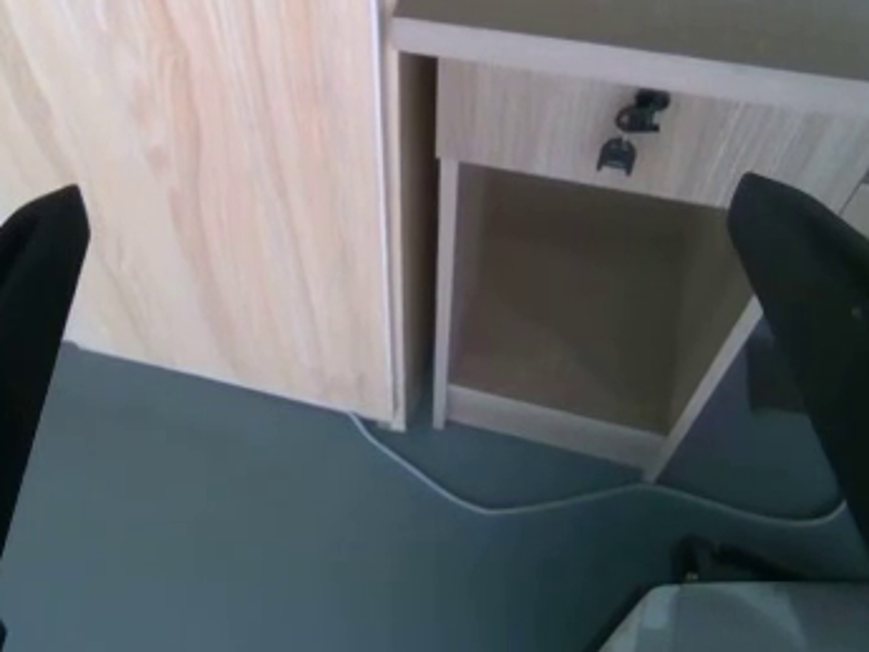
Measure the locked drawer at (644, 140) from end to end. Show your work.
Physical size ≈ 28.4 cm
Edges: (439, 109), (860, 174)
Apparent size = sqrt((860 - 439)^2 + (174 - 109)^2) = 426 px
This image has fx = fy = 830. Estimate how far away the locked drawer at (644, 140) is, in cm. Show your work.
Depth = focal length * physical size / apparent size = 830 * 28.4 / 426 = 55.3 cm
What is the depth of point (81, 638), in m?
0.99
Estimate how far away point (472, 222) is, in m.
0.84
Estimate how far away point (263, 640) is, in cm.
97.0
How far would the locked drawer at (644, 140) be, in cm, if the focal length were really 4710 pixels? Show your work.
Depth = focal length * physical size / apparent size = 4710 * 28.4 / 426 = 314.0 cm
